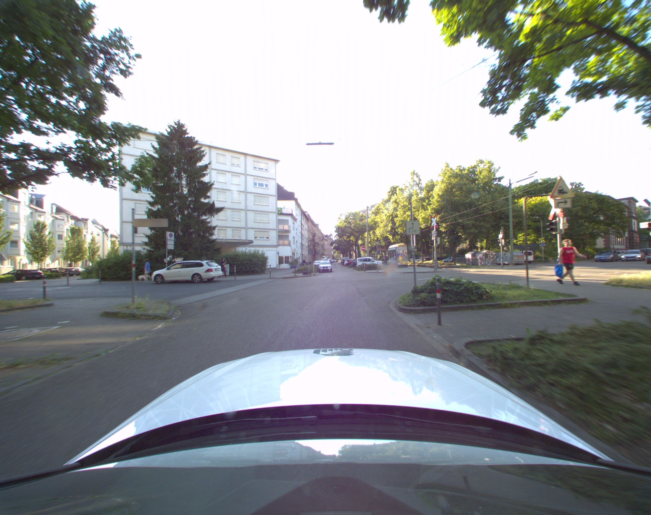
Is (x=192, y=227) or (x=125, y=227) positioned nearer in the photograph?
(x=192, y=227)

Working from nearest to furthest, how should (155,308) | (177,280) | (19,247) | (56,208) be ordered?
(155,308)
(177,280)
(19,247)
(56,208)

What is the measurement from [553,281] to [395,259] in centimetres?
2031

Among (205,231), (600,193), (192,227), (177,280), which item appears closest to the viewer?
(177,280)

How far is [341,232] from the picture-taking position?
50.5 meters

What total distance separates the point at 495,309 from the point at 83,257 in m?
67.1

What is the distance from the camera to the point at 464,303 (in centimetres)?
669

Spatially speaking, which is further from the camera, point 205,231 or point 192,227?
point 205,231

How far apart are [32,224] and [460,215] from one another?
71.3 metres

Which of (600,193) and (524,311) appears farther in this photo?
(600,193)

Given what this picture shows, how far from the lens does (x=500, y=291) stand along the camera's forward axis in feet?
24.2

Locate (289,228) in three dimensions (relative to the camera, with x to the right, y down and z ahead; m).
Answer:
(-7.82, -5.26, 46.72)

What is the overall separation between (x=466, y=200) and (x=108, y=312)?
1507 inches

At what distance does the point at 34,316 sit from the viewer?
21.7ft

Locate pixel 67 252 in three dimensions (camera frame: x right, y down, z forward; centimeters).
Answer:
(-4983, -62, 4622)

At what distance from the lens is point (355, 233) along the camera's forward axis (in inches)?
1984

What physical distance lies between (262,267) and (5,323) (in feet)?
71.0

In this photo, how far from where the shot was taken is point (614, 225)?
39820 mm

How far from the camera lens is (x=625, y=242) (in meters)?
66.9

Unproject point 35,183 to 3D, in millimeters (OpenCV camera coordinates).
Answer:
(-12003, -2892, 9921)

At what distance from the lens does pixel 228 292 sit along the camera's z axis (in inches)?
476

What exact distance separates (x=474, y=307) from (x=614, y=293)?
475 cm

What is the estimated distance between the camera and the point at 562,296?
6.98 m
